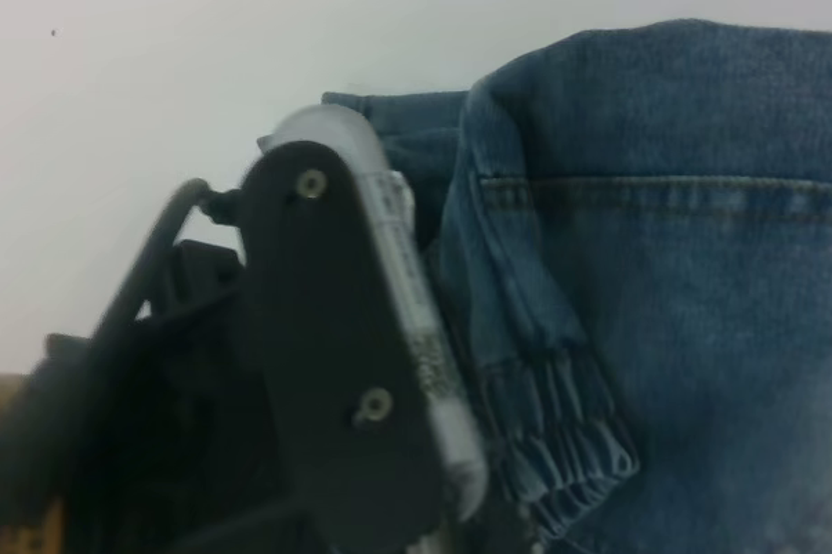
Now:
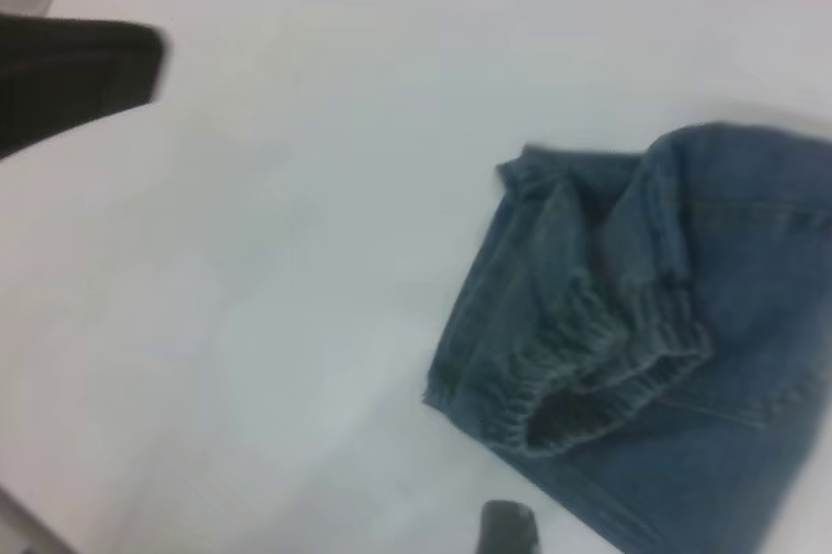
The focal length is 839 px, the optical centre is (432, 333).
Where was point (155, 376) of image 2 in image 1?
out of view
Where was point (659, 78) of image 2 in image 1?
out of view
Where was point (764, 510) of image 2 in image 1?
out of view
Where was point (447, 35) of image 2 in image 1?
out of view
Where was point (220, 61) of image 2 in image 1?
out of view
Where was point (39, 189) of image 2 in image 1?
out of view
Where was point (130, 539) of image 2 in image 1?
out of view
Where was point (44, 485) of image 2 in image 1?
out of view
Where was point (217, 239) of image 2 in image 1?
out of view
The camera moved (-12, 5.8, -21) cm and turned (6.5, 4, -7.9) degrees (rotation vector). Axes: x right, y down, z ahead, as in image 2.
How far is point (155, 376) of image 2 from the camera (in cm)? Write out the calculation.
Same point in image 1: out of view, so can't triangulate
Depth by eye ≈ 72.7 cm
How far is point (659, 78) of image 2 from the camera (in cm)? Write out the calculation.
Same point in image 1: out of view, so can't triangulate
Depth by eye ≈ 54.0 cm
